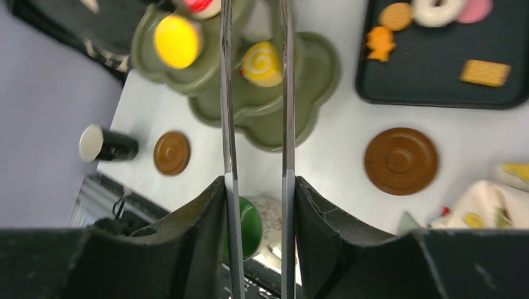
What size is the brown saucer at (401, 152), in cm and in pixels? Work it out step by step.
Physical span ≈ 10.7 cm
Opposite edges: (401, 128), (401, 195)
Span in the image = 195 − 128 = 67 px
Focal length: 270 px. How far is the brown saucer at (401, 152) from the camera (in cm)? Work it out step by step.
Depth = focal length × physical span ÷ span in the image = 270 × 10.7 ÷ 67 = 43.1 cm
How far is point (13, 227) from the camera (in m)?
0.67
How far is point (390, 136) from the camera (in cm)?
43.8
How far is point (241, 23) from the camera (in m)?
0.32
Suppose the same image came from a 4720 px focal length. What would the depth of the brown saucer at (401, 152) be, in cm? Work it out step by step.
Depth = focal length × physical span ÷ span in the image = 4720 × 10.7 ÷ 67 = 753.8 cm
